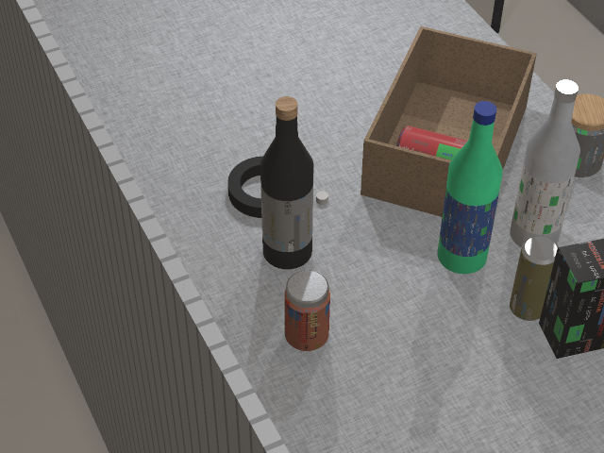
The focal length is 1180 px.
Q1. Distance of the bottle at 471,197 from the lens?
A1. 5.5 ft

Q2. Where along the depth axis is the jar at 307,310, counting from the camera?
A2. 5.3 ft

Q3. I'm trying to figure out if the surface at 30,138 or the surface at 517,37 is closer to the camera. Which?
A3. the surface at 30,138

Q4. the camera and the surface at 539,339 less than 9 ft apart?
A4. yes

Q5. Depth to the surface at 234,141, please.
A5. 6.5 ft

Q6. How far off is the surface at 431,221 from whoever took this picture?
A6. 6.1 ft

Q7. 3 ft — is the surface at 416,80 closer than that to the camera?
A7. no

